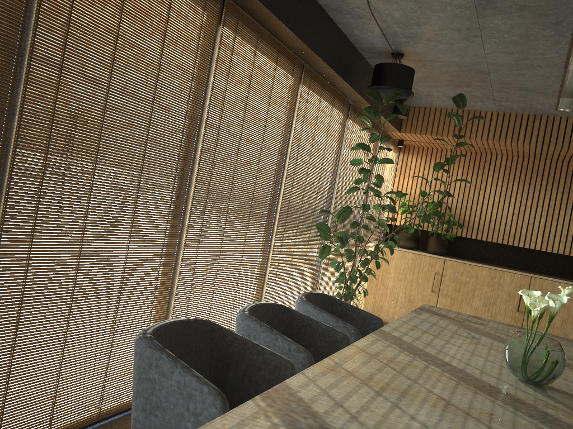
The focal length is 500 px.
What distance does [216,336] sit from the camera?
2.70m

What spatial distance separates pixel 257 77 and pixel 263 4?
2.27 ft

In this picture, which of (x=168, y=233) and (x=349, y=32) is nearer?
(x=168, y=233)

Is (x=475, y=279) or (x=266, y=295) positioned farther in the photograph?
(x=475, y=279)

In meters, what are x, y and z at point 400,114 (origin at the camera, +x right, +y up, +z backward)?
(1.66, 1.46, -7.20)

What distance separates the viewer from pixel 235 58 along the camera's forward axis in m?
3.92

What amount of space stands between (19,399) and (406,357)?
210 cm

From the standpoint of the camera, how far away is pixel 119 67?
289cm

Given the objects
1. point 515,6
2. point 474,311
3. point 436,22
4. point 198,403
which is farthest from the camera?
point 474,311

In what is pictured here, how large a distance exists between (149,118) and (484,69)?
13.0 feet

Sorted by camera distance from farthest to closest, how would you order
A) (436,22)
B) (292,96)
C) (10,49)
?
1. (292,96)
2. (436,22)
3. (10,49)

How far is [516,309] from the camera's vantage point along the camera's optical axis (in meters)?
7.34

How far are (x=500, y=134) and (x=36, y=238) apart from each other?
6.53 meters

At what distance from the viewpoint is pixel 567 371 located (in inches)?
119

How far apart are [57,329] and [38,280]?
343 mm

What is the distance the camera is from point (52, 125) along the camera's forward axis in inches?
101

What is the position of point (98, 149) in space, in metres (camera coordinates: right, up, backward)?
(-1.08, 0.37, -2.85)

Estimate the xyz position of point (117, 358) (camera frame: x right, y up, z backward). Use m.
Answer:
(-1.11, -0.95, -3.28)

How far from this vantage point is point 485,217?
8354 millimetres

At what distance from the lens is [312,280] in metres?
6.14

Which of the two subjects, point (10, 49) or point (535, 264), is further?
point (535, 264)

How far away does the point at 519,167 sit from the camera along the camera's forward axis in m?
7.99

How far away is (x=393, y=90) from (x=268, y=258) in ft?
7.37
